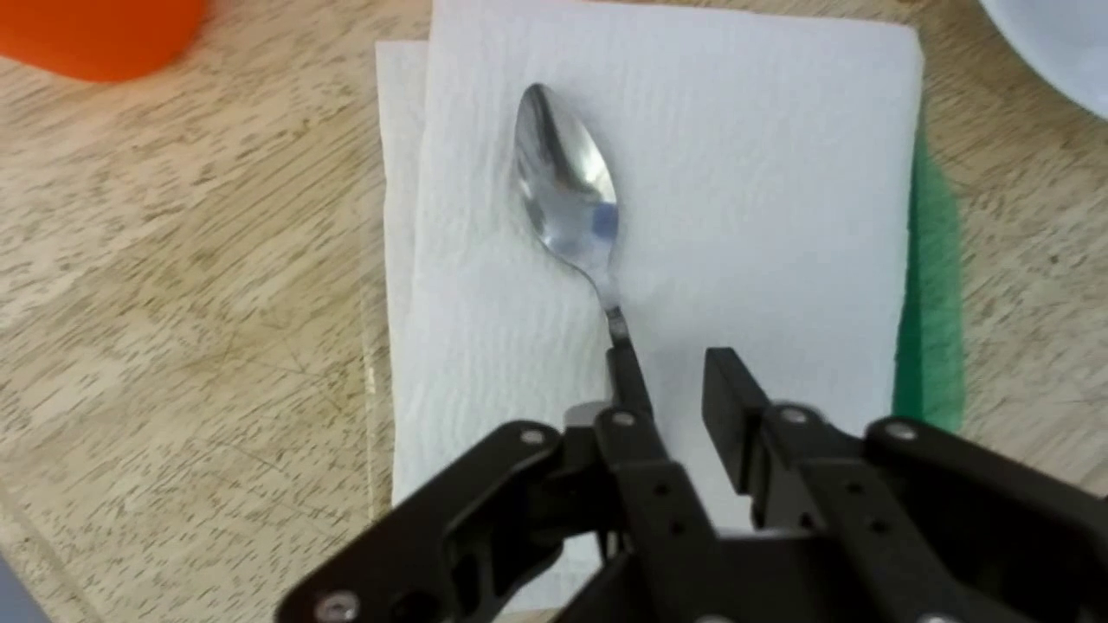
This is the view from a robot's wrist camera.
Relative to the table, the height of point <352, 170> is zero centimetres.
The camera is nineteen centimetres above the table.
